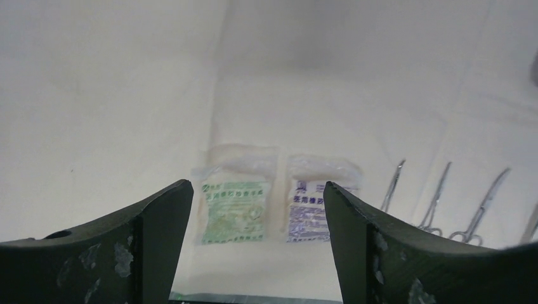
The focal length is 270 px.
Along the gripper's pointing direction, would the purple packet seen at 314,202 lie beyond a 60 mm advance?
Yes

Give the along-axis distance from the fingertip plane to the green packet seen at 233,206.
Around 71 mm

distance left right from fingers to the green packet seen at 233,206?
34 mm to the left

Checking alignment with the purple packet seen at 314,202: does the arm go left or right?
Right

